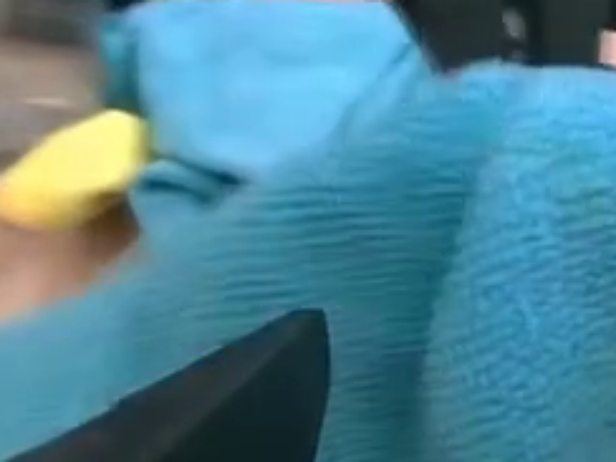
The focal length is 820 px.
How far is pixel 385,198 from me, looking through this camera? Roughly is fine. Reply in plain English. About 0.12 meters from the camera.
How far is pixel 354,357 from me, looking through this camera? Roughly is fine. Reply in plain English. About 0.12 meters from the camera.
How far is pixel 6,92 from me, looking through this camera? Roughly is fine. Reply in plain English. About 0.45 meters from the camera.
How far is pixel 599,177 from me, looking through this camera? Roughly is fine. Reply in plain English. About 0.10 meters from the camera.
